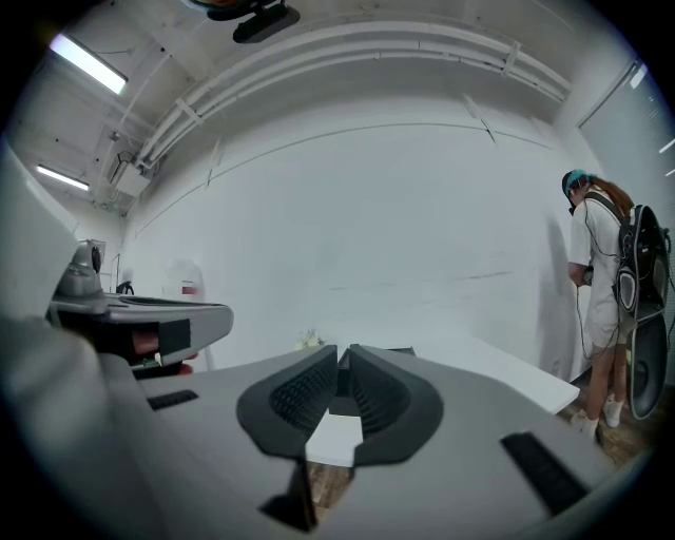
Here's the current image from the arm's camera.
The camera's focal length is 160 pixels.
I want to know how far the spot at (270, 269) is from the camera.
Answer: approximately 91 cm
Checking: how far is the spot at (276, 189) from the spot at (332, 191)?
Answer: approximately 40 cm
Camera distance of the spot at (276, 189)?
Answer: approximately 97 cm
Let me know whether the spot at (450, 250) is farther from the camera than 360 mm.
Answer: yes
